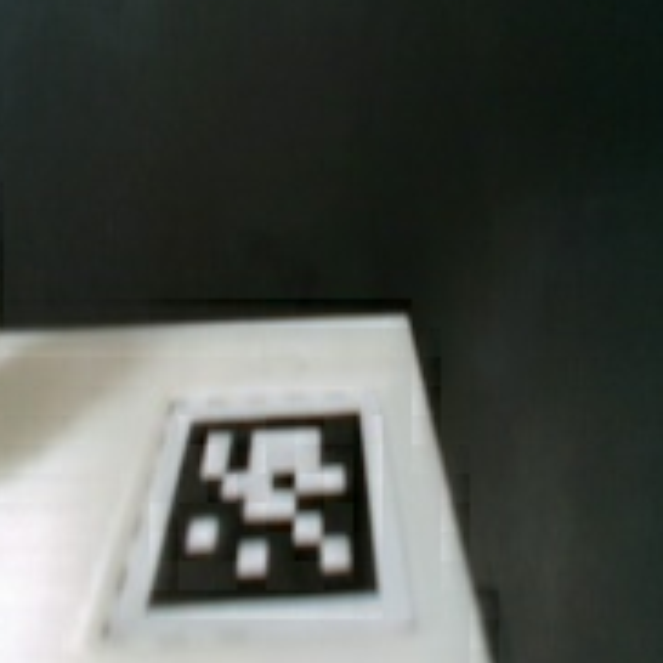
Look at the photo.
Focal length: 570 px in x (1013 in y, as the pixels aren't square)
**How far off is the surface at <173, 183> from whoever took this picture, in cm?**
9.7

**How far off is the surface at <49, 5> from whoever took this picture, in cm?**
9.2

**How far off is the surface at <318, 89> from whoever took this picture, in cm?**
9.5

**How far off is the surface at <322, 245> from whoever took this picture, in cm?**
9.9

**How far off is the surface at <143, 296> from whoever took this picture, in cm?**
10.0

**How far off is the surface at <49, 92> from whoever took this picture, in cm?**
9.4

